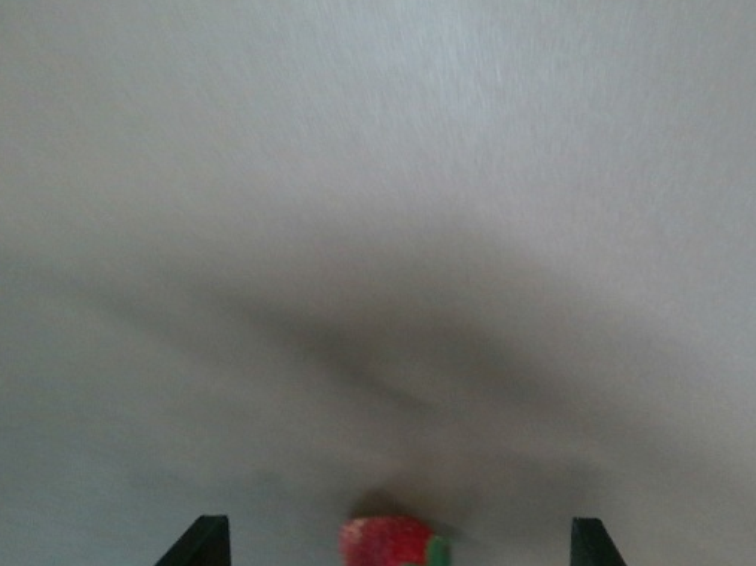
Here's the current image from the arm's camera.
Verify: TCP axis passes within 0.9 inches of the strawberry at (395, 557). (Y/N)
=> Y.
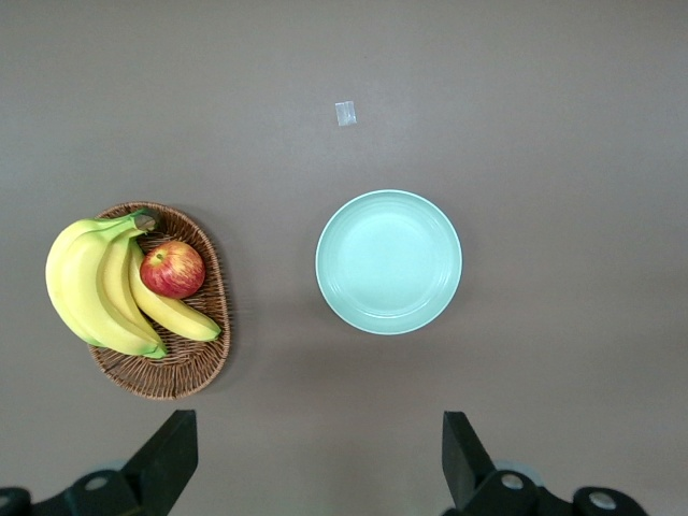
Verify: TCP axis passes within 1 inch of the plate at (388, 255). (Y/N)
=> N.
